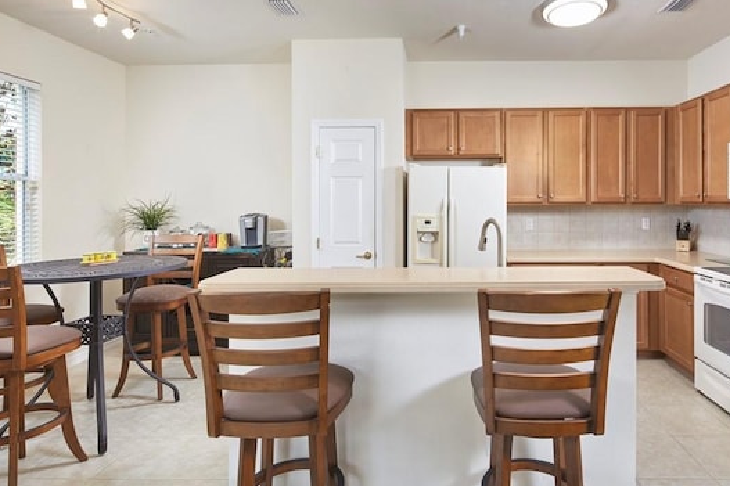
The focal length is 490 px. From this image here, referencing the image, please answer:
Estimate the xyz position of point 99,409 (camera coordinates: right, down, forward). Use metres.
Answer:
(-1.42, 0.89, 2.71)

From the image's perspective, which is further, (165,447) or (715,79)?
(715,79)

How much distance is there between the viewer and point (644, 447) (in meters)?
2.57

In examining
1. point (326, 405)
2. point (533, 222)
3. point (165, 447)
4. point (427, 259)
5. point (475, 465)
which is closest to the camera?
point (326, 405)

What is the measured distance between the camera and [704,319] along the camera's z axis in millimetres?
3201

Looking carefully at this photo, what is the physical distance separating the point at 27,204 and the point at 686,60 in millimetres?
5714

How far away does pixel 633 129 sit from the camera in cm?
430

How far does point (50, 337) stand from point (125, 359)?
1071 mm

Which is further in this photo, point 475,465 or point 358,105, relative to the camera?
point 358,105

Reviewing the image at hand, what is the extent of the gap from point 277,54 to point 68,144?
191cm

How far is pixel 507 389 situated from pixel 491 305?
0.30 metres

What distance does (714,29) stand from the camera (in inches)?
143

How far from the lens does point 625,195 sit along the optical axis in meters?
4.30

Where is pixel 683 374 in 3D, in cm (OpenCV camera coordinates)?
(250, 103, 370)

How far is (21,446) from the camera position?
8.88ft

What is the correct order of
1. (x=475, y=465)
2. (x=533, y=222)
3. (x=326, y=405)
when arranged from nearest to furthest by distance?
(x=326, y=405) < (x=475, y=465) < (x=533, y=222)

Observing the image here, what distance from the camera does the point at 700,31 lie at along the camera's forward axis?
3.66 meters

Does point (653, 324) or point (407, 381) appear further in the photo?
point (653, 324)

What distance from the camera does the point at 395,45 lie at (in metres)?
4.04

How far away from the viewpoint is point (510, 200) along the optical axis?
442 centimetres

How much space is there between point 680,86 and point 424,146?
2.42 metres

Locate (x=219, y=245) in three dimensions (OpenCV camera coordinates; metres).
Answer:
(-1.34, 0.03, 4.67)

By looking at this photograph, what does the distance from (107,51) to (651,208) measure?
5.16 m
